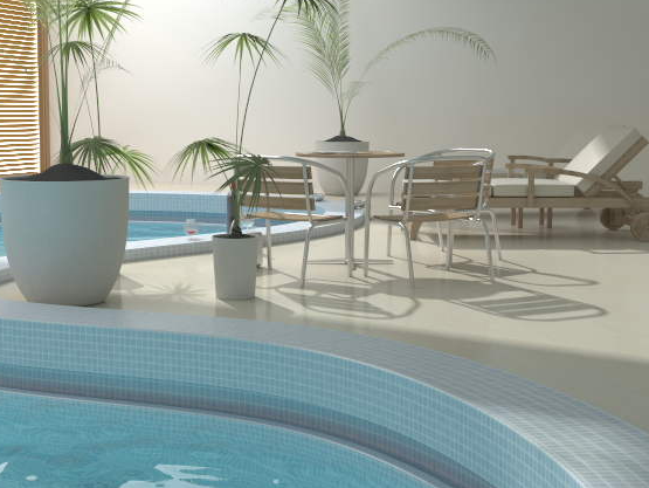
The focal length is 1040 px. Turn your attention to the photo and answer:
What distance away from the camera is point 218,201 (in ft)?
37.7

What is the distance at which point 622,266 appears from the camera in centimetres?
674

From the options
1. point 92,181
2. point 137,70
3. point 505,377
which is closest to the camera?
point 505,377

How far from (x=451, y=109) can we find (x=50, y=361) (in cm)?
918

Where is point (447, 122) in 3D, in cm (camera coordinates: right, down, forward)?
(152, -152, 1296)

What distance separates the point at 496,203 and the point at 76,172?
12.7ft

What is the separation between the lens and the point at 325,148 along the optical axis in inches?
483

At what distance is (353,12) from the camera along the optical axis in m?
13.2

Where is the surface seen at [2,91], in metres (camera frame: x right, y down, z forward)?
(-4.54, -2.14, 14.34)

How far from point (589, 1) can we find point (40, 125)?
25.6 ft

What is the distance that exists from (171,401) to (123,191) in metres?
1.29

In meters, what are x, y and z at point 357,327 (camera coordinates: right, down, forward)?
(0.15, 0.38, 4.77)

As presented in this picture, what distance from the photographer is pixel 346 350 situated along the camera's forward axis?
3.94m

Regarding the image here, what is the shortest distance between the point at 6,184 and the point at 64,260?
1.58ft

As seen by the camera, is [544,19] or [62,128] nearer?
[62,128]

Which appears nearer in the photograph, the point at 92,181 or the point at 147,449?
the point at 147,449

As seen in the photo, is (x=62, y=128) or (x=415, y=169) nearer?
(x=62, y=128)

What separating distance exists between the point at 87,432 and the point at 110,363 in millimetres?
422

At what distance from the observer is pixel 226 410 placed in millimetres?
4310

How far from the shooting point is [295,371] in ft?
13.1

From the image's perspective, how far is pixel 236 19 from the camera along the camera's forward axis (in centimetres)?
1377

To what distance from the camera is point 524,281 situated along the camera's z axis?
6.11 metres

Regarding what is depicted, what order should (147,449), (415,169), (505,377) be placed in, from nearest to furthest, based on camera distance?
(505,377)
(147,449)
(415,169)
